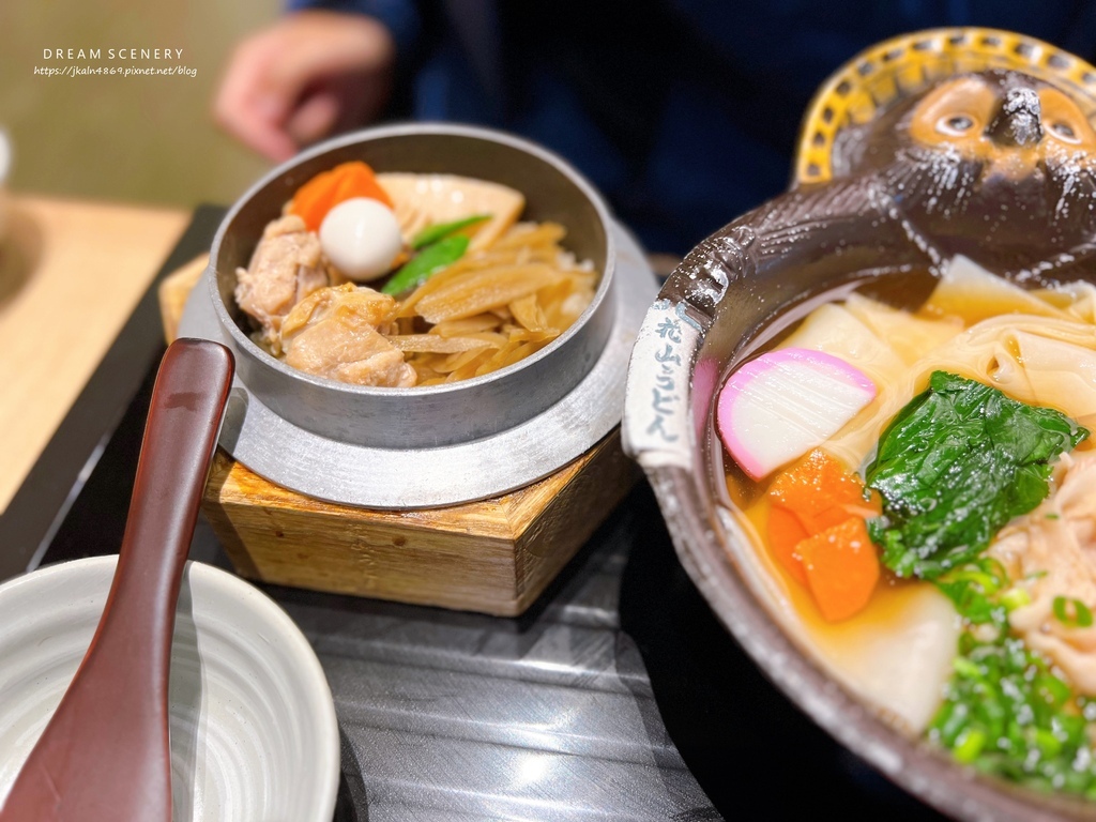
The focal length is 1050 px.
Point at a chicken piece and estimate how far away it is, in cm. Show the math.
Position in the image: (279, 275)
Endpoints: (262, 340), (302, 219)
Span in the image = sqrt((302 - 262)**2 + (340 - 219)**2) = 127 px
Physical span ~ 4.2 cm
Depth = focal length * physical span / span in the image = 1050 * 4.2 / 127 = 34.7 cm
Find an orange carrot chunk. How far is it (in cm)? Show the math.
Position in the image: (821, 492)
Endpoints: (773, 482), (878, 506)
Span in the image = sqrt((878 - 773)**2 + (506 - 482)**2) = 108 px
Physical span ~ 3.1 cm
Depth = focal length * physical span / span in the image = 1050 * 3.1 / 108 = 30.1 cm
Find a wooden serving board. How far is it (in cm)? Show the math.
Position in the image: (412, 538)
Endpoints: (206, 499), (577, 548)
Span in the image = sqrt((577 - 206)**2 + (548 - 499)**2) = 374 px
Physical span ~ 11.6 cm
Depth = focal length * physical span / span in the image = 1050 * 11.6 / 374 = 32.6 cm
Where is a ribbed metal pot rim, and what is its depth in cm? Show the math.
Position in the image: (423, 402)
Endpoints: (239, 360), (610, 301)
Span in the image = sqrt((610 - 239)**2 + (360 - 301)**2) = 376 px
Physical span ~ 11.2 cm
Depth = focal length * physical span / span in the image = 1050 * 11.2 / 376 = 31.3 cm
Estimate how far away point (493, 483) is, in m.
0.310
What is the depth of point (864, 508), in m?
0.300
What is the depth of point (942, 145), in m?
0.360
